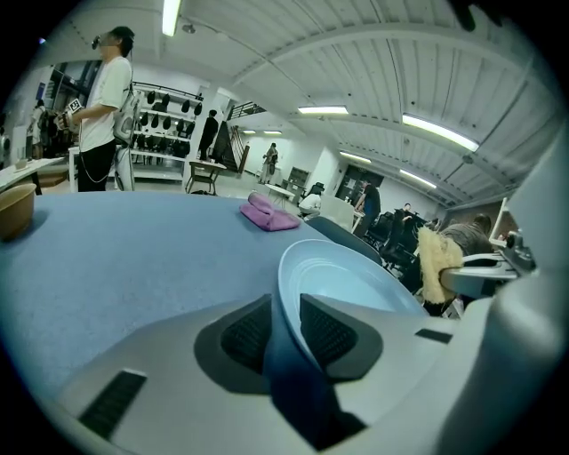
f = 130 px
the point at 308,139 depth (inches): 149.6
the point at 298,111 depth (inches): 116.0
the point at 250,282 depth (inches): 5.8
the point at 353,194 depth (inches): 167.1
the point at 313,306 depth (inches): 3.2
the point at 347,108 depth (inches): 67.0
